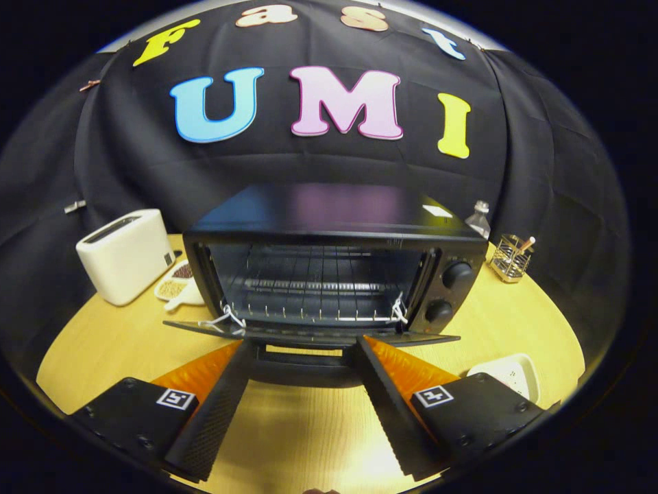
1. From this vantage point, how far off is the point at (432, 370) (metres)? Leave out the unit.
0.090
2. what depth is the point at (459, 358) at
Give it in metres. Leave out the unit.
0.255
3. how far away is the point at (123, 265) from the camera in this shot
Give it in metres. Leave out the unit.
0.292
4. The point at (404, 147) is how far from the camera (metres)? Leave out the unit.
0.654
